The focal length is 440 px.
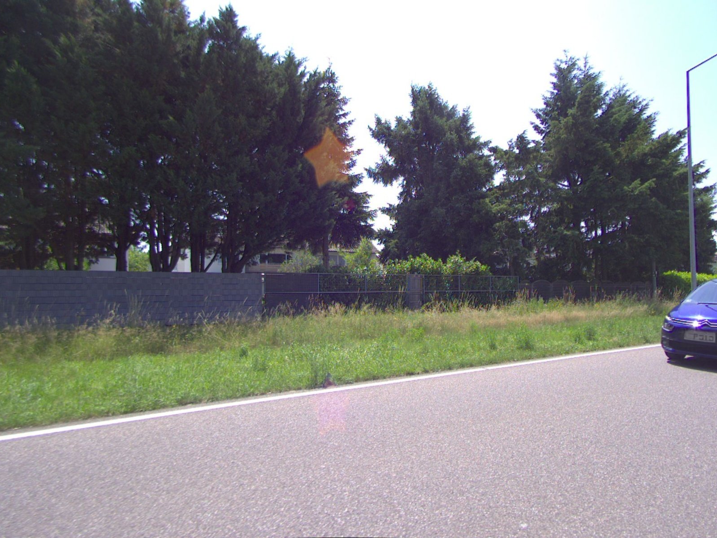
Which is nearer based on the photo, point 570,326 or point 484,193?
point 570,326

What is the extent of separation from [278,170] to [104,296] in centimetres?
701

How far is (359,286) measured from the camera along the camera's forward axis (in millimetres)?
19762

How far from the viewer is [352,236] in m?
24.1

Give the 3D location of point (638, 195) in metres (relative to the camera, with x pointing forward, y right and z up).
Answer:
(26.50, 16.53, 4.18)

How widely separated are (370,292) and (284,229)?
5.62 m

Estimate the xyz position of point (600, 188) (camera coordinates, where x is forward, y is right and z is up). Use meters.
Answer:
(24.95, 13.45, 4.31)

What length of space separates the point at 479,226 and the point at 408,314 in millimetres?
17384

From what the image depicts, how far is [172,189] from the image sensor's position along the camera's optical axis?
508 inches

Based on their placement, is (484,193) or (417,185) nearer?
(484,193)

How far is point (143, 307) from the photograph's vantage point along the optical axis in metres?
14.9

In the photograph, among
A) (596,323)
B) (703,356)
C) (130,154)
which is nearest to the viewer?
(703,356)

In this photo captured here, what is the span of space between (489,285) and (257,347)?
18.3 m

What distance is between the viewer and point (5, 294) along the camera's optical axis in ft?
42.3

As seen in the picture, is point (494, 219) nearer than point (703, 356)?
No

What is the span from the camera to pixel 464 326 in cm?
1296

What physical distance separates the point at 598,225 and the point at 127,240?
27.0m

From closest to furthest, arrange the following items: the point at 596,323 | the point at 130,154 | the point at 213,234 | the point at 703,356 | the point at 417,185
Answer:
the point at 703,356 → the point at 130,154 → the point at 596,323 → the point at 213,234 → the point at 417,185

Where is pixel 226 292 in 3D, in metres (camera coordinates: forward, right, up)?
(16.51, -4.96, -0.83)

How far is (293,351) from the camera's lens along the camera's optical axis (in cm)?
824

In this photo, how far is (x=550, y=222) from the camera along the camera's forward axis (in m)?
26.3

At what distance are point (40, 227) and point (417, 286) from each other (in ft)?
50.8

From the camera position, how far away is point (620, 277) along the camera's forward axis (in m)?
31.3
